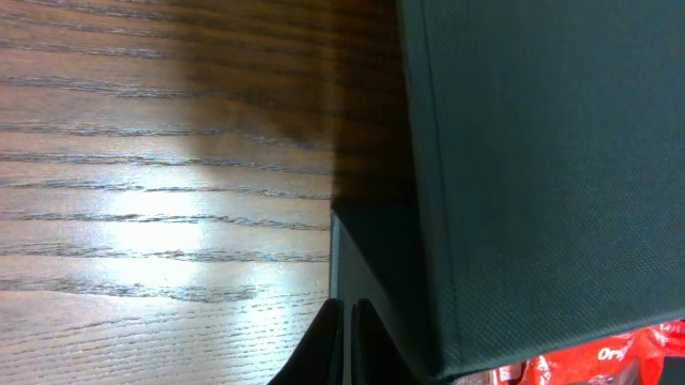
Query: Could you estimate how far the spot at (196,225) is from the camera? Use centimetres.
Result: 12.4 cm
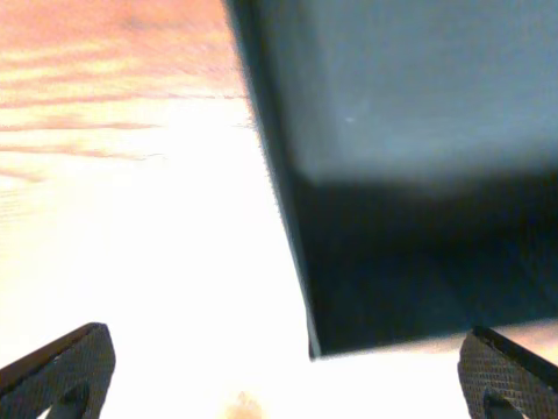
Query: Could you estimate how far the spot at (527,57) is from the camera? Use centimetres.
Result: 19.1 cm
